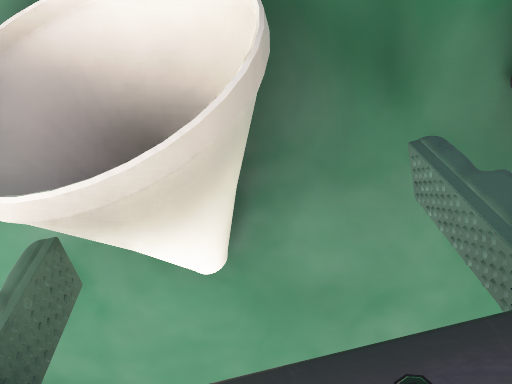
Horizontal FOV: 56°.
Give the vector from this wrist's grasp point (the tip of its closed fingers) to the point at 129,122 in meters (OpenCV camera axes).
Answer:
(-0.036, -0.031, 0.008)

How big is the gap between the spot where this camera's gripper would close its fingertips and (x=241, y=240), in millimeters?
38

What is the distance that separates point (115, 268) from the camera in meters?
0.191

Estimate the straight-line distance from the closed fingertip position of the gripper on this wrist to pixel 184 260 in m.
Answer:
0.022

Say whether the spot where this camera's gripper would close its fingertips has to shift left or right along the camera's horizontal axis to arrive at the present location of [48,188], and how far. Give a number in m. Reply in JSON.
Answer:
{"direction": "left", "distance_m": 0.053}

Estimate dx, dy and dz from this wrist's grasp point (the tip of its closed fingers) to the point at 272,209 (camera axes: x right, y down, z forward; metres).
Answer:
(0.012, -0.001, 0.031)

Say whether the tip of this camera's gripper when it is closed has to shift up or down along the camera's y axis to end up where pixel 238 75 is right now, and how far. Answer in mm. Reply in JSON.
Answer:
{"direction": "up", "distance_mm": 30}

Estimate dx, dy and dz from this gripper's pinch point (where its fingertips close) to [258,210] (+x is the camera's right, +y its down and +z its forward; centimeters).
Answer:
(0.7, -0.1, 3.0)

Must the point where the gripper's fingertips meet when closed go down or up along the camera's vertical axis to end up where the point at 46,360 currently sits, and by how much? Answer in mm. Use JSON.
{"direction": "down", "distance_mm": 37}

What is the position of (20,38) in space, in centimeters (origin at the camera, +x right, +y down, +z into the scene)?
(-6.9, -4.5, 14.1)

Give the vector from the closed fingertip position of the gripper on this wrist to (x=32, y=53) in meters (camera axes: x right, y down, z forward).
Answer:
(-0.060, -0.049, -0.009)

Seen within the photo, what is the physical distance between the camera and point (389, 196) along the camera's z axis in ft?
0.602

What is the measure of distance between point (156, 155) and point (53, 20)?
3.31 inches

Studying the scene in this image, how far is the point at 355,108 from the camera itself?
0.167 meters

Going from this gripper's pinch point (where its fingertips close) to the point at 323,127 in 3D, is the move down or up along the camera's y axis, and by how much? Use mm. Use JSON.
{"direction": "up", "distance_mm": 30}

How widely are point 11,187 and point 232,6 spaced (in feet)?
0.244

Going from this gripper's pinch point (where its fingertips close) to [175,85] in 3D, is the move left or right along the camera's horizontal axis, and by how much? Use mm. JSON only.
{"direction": "left", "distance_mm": 20}

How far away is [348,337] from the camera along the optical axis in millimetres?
214

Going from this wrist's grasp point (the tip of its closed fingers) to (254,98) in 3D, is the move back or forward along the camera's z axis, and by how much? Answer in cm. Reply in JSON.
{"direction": "back", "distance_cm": 4.4}

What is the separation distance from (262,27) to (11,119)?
3.14 inches
